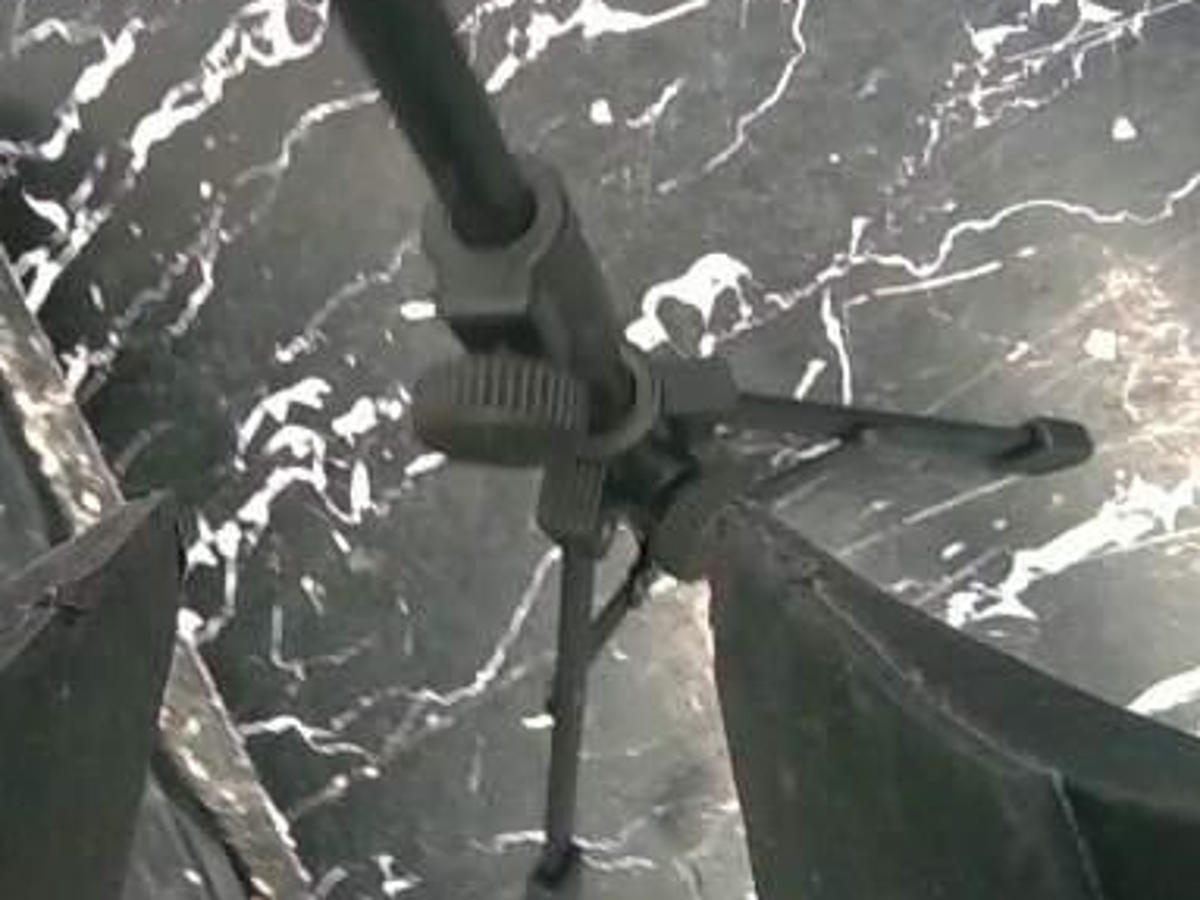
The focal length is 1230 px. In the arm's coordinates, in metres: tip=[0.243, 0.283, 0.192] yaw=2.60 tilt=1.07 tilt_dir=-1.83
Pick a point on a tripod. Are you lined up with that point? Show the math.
Tripod: at (621, 431)
Spot straight below the gripper: (633, 532)
Error right in the picture ≈ 0.003 m
Error up in the picture ≈ 0.017 m
Picture right, in the arm's axes = (cos(yaw), sin(yaw)) = (cos(2.60), sin(2.60)) = (-0.857, 0.516)
Picture up, in the arm's axes = (-sin(yaw), cos(yaw)) = (-0.516, -0.857)
Move = error right * picture right + error up * picture up = 0.003 * (-0.857, 0.516) + 0.017 * (-0.516, -0.857) = (-0.011, -0.013) m
New position = tip + move = (0.243, 0.283) + (-0.011, -0.013) = (0.232, 0.270) m
Length of the move = sqrt((-0.011)^2 + (-0.013)^2) = 0.017 m
Lined up (within 0.02 m)? 0.017 < 0.02, so yes
